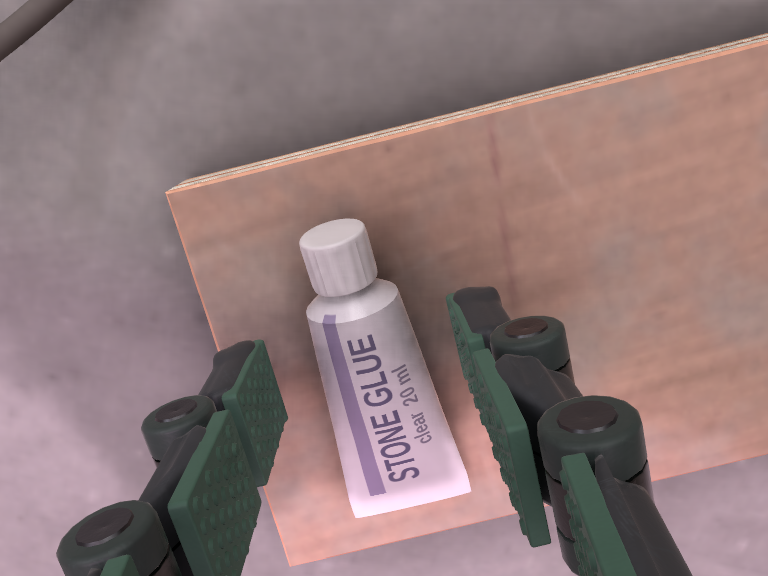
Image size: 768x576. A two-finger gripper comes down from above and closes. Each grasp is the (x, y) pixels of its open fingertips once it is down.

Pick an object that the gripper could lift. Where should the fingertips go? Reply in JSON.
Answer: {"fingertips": [[283, 380], [471, 351]]}

